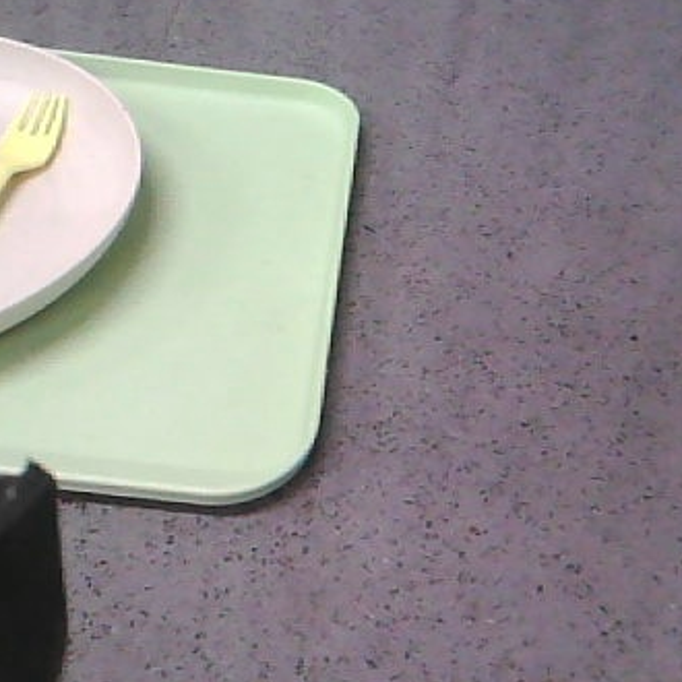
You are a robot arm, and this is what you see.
Query: Tell me whether the light-green tray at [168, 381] is left or right of the end effector.
Result: Left.
Query: Would a 100mm advance of the TCP along its approach vector fall short of the light-green tray?
Result: Yes.
